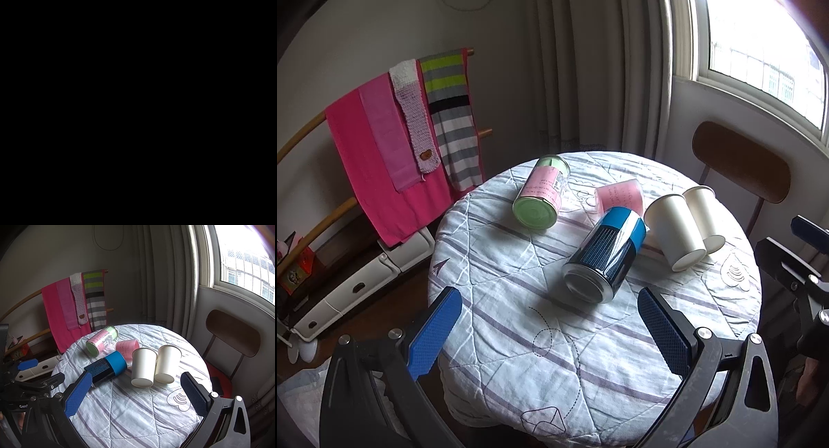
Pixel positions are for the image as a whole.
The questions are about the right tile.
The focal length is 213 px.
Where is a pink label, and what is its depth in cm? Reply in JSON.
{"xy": [542, 192], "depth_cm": 29.0}
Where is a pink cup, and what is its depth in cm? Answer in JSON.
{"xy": [618, 196], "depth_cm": 28.8}
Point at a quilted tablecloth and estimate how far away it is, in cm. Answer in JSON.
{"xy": [553, 361], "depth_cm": 18.2}
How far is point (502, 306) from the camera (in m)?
0.231
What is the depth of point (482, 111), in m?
0.996
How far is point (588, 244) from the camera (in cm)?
22.0
